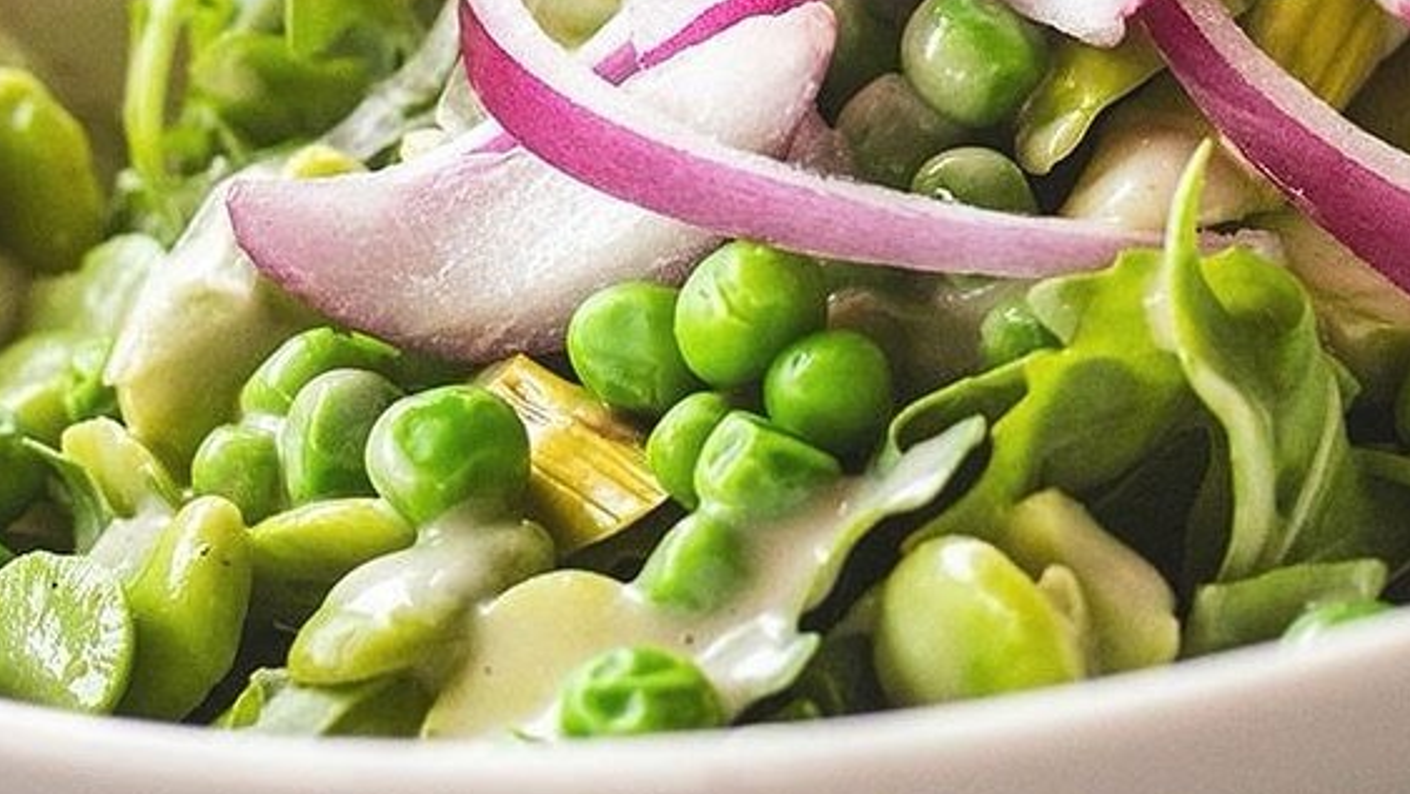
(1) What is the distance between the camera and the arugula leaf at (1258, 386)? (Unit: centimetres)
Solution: 34.6
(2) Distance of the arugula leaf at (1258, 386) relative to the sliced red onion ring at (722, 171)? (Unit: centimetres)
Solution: 3.6
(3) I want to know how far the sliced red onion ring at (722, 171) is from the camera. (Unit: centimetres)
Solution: 35.9
